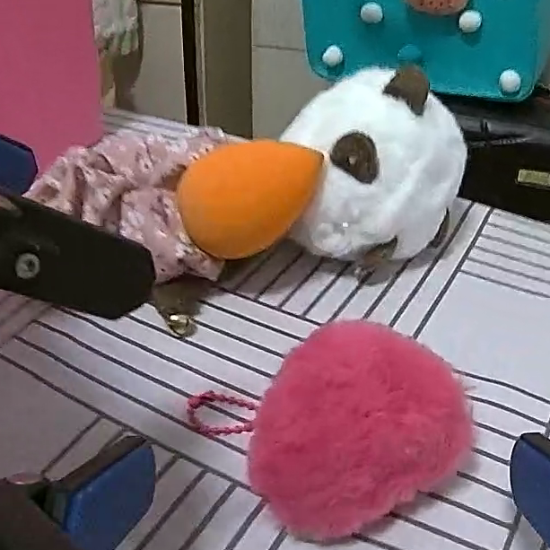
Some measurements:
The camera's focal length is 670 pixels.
Q1. Where should a text box go to avoid covering the black suitcase at column 533, row 157, right or left?
(A) right
(B) left
A1. B

Q2. If you crop this photo a little at a time from the top edge, which of the small white furry toy at column 394, row 149 or the fluffy pink pompom at column 364, row 420 gets cut off first?
(A) the small white furry toy
(B) the fluffy pink pompom
A2. A

Q3. Assuming the small white furry toy at column 394, row 149 and the fluffy pink pompom at column 364, row 420 were identical in real size, which would cover fewer pixels, the small white furry toy at column 394, row 149 or the fluffy pink pompom at column 364, row 420?
(A) the small white furry toy
(B) the fluffy pink pompom
A3. A

Q4. Sorting items by how far they are from the camera, closest first, does the small white furry toy at column 394, row 149 come after the fluffy pink pompom at column 364, row 420?
(A) yes
(B) no
A4. A

